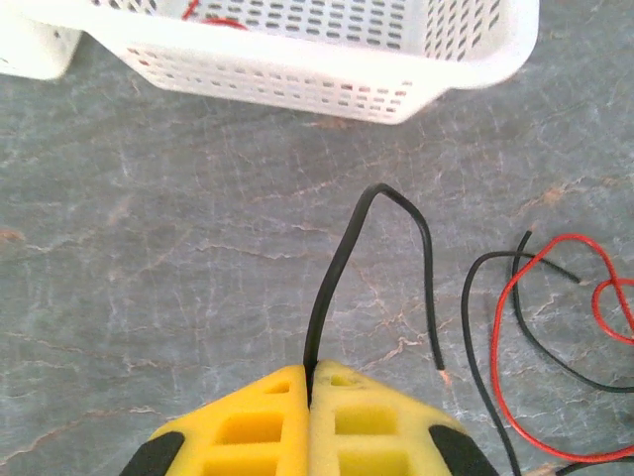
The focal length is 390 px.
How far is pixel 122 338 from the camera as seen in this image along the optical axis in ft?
0.801

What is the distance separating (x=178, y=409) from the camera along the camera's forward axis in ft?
0.767

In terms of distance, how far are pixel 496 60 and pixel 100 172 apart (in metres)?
0.256

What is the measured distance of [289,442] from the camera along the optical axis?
0.059 m

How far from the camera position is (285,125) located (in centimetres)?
28.6

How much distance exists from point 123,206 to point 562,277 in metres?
0.302

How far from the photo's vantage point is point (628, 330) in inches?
9.86

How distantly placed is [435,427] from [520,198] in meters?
0.254

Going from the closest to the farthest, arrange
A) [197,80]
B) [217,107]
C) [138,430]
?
1. [138,430]
2. [197,80]
3. [217,107]

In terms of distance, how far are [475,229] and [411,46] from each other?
0.148m

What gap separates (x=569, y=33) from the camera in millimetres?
313

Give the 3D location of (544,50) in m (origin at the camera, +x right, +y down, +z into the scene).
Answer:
(0.185, -0.151, 0.308)

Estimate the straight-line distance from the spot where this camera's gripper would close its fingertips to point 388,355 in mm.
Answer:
162

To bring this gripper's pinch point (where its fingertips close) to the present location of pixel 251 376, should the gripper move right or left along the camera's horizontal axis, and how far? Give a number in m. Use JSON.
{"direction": "left", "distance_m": 0.039}

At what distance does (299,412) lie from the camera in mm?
68

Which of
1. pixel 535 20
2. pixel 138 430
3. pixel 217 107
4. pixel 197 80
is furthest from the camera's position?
pixel 217 107

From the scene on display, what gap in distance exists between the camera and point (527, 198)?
10.77 inches

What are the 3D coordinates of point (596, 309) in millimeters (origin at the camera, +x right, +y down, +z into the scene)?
(174, 43, 236)

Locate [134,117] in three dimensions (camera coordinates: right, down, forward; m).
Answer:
(-0.131, -0.090, 0.286)

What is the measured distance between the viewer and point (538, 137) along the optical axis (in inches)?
11.30

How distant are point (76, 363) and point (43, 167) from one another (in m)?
0.140

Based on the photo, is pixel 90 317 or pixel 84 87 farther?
pixel 84 87

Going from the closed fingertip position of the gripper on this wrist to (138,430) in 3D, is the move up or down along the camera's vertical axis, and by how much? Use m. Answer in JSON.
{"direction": "down", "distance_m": 0.080}

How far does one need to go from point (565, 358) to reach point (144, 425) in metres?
0.264

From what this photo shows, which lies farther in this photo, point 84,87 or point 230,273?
point 84,87

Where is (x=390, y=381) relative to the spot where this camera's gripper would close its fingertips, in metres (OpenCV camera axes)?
(0.047, 0.053, 0.146)

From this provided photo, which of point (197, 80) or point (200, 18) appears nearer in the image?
point (197, 80)
